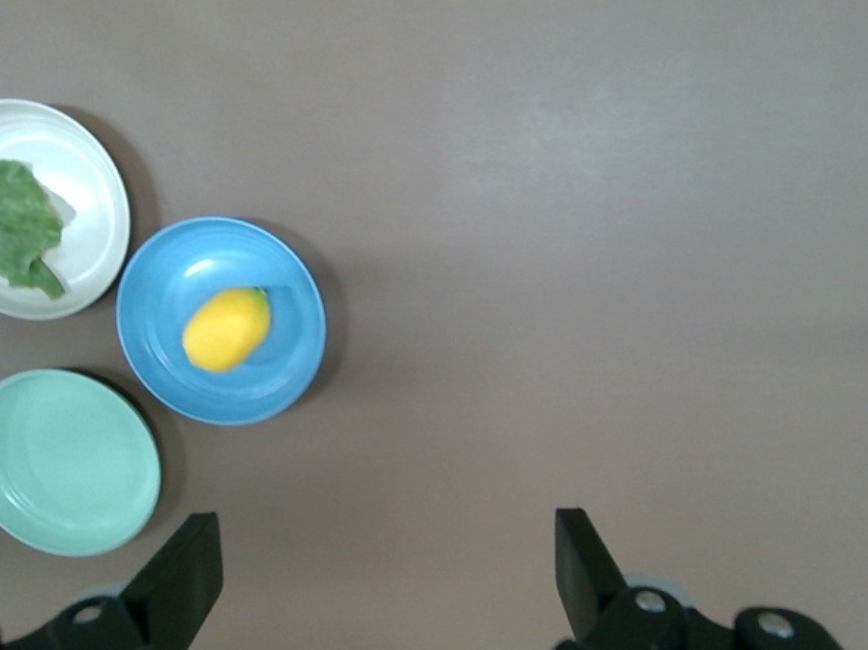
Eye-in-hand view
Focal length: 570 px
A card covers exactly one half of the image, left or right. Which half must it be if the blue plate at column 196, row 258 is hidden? left
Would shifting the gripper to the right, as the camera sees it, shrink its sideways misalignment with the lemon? no
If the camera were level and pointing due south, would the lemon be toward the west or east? east
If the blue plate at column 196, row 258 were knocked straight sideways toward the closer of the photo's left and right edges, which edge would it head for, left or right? left
